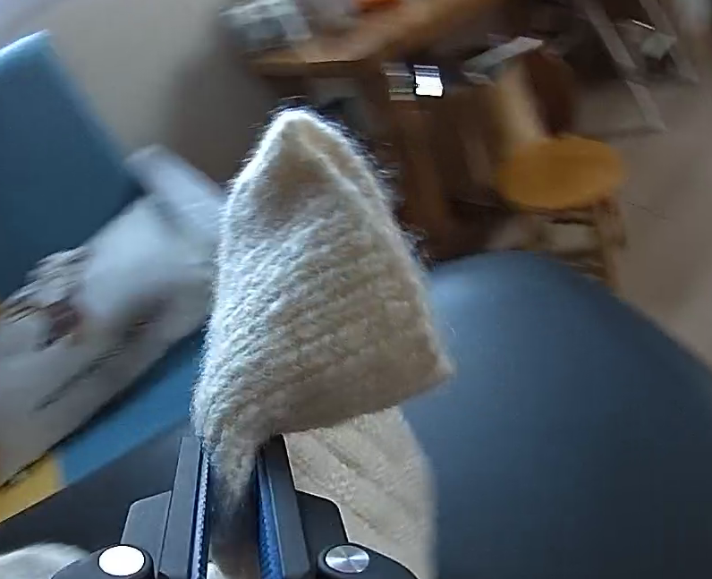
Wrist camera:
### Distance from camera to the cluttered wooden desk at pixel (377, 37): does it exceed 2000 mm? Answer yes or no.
No

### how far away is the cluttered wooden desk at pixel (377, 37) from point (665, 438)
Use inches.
32.3

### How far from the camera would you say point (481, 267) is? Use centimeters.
41.6

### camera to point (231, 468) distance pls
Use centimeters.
10.6

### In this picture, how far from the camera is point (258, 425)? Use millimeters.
110

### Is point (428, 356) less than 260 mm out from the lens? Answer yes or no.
Yes

